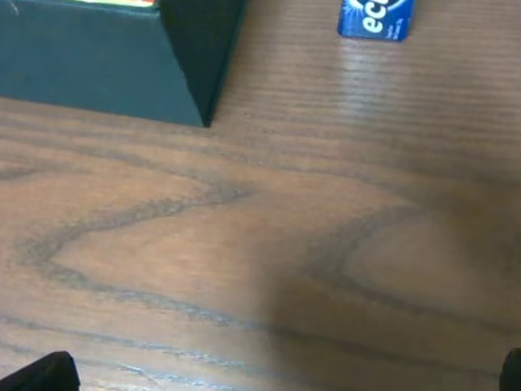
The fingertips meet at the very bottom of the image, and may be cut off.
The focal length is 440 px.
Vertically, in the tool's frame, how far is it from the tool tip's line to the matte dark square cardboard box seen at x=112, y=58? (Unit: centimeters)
5.8 centimetres up
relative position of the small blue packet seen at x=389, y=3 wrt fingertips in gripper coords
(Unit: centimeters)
5.3 centimetres to the right / 8.2 centimetres up / 17.7 centimetres forward
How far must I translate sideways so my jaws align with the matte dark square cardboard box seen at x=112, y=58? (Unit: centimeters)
7.5 centimetres to the left
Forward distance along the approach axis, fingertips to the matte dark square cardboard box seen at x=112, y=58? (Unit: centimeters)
13.0 centimetres
